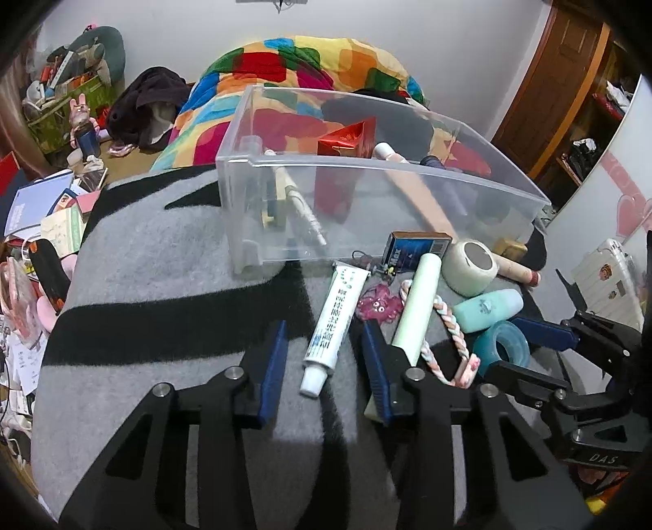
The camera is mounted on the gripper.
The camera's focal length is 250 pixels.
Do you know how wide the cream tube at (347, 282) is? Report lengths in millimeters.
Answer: 14 millimeters.
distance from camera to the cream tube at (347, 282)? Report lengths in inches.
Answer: 5.5 inches.
